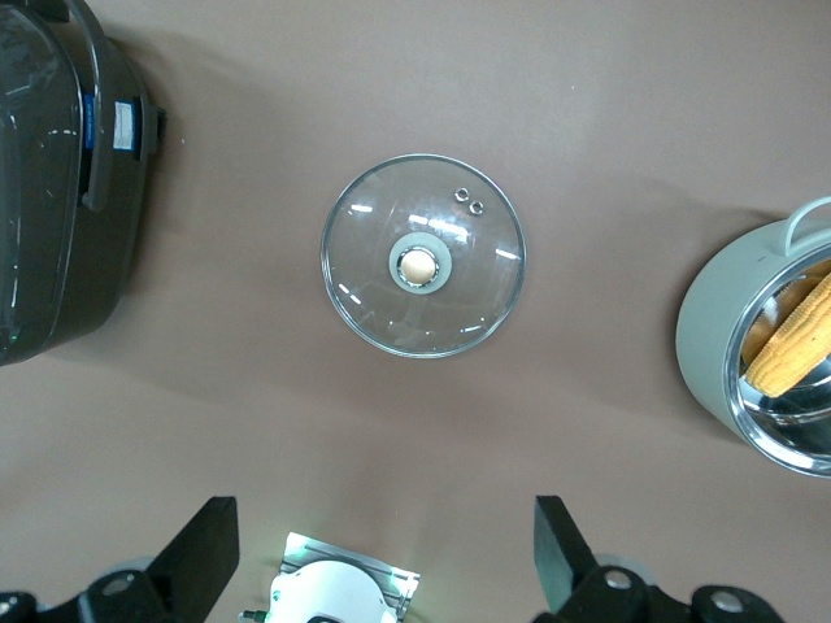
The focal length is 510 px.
Input: In the frame, which way do you look from the corn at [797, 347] to find the lid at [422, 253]: down or up?
A) up B) down
Output: A
Input: Does the lid measure under 0.4 m across?
A) No B) Yes
Output: B
Input: If the corn stays put, which way does the lid go to reach it, right or left?
A) left B) right
Output: B
